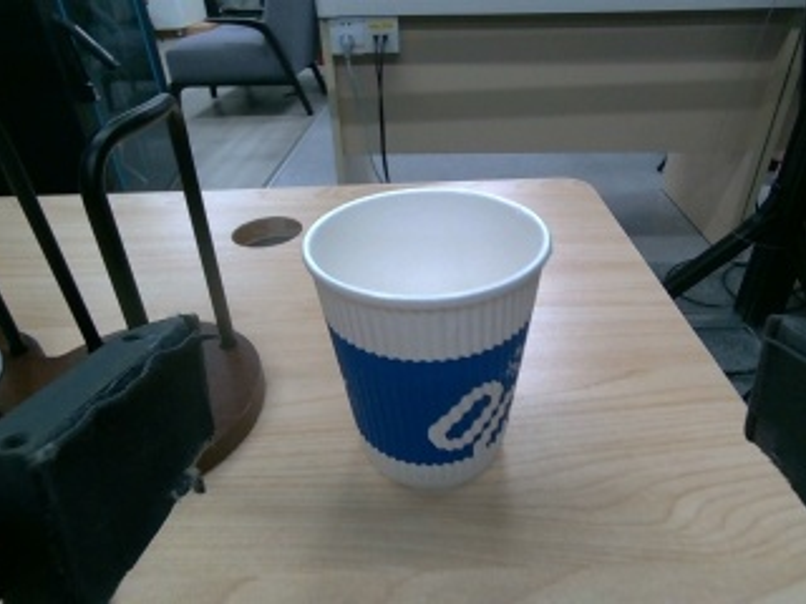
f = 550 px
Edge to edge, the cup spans 66 mm.
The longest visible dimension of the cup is 106 mm.
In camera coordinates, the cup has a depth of 154 mm.
